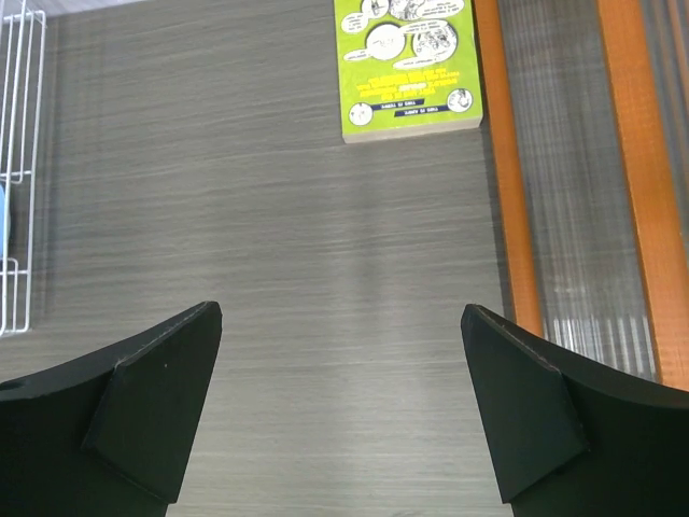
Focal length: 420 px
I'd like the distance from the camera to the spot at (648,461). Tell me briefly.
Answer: About 0.058 m.
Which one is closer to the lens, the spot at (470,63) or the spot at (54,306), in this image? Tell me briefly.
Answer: The spot at (470,63) sits closer.
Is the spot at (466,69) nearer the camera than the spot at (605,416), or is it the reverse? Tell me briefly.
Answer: The spot at (605,416), I think.
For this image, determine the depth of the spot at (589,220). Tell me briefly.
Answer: 0.374 m from the camera.
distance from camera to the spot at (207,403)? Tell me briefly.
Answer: Looks like 0.419 m.
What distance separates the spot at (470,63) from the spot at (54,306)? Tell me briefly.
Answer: Roughly 0.497 m.
